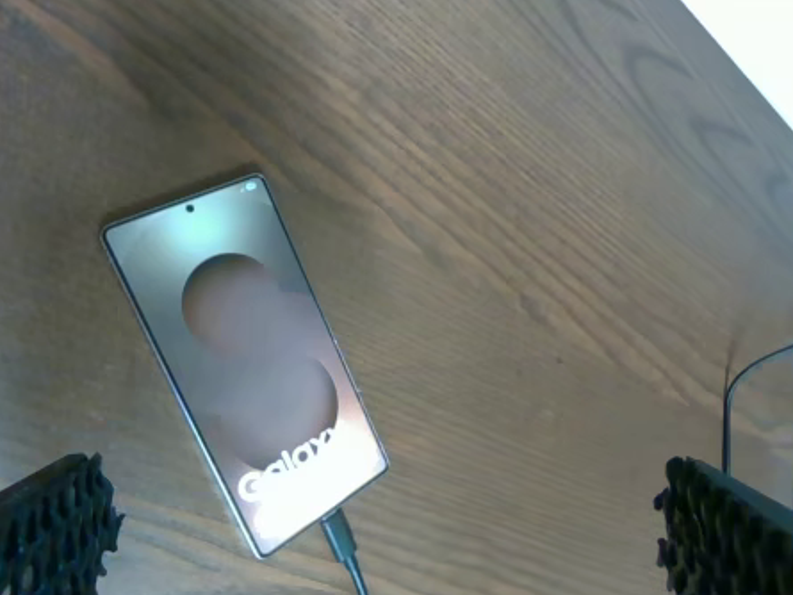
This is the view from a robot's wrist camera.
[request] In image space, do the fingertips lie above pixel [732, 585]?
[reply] Yes
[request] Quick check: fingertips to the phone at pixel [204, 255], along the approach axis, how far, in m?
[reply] Approximately 0.166 meters
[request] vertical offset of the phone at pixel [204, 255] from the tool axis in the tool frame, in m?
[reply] Down: 0.029 meters
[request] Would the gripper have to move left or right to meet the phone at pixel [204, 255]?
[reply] Left
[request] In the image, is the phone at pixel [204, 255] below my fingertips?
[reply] No
